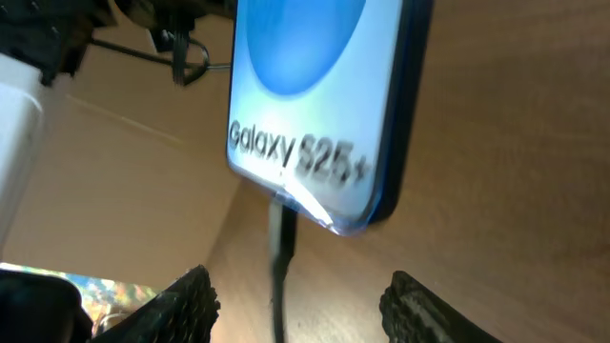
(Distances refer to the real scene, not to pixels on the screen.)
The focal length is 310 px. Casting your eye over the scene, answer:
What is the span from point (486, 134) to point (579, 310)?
175 mm

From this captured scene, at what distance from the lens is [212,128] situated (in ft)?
2.690

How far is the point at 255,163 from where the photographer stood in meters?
0.095

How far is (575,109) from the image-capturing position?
26.8 cm

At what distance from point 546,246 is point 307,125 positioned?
273 mm

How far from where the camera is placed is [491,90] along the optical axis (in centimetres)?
34.1

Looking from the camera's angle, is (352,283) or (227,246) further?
(227,246)

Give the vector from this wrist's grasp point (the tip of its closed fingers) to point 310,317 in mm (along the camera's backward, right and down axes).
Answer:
(-355, 12, 180)

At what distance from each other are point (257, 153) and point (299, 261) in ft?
1.490

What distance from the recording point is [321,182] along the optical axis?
73mm

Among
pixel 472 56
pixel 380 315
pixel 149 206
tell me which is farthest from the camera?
pixel 149 206

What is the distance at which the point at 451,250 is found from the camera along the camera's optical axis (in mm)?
314

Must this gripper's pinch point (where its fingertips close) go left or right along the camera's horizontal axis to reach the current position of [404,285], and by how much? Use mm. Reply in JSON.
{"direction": "right", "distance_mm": 28}

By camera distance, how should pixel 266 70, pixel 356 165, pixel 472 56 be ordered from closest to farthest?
pixel 356 165 → pixel 266 70 → pixel 472 56

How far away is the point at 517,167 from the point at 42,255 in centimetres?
95.0

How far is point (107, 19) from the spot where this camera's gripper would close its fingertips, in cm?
23.8

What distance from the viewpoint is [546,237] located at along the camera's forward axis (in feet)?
0.828

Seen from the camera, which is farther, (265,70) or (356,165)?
(265,70)

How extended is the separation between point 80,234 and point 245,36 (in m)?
0.853

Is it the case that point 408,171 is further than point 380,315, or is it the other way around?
point 408,171

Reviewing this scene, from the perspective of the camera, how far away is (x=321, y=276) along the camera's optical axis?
46.1 centimetres

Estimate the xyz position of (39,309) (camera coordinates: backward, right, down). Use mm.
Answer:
(-251, -215, 113)

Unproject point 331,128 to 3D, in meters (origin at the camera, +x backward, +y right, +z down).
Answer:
(-0.072, 0.007, -0.010)

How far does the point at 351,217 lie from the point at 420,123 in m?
0.380

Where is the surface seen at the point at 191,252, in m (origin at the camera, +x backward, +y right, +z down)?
(-0.866, -0.312, 0.232)

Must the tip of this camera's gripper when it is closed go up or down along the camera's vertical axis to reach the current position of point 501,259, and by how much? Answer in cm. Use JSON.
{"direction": "down", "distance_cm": 4.5}

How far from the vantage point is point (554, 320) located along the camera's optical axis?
0.758 ft
